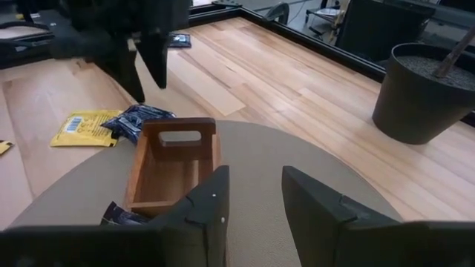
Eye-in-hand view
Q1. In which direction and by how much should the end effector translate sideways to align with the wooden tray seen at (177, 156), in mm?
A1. left: 73 mm

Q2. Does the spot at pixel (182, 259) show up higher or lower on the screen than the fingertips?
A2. lower

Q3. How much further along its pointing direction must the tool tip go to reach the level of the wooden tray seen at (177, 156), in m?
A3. 0.138 m

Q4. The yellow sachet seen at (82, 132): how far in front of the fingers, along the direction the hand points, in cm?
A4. 18.1 cm

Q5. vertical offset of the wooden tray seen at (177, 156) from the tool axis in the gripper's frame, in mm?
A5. down: 56 mm

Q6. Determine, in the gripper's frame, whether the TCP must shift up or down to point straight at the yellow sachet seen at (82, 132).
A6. down

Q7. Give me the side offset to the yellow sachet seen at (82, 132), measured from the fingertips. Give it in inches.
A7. left: 7.9 in

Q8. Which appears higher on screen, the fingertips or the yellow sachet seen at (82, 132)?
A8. the yellow sachet seen at (82, 132)

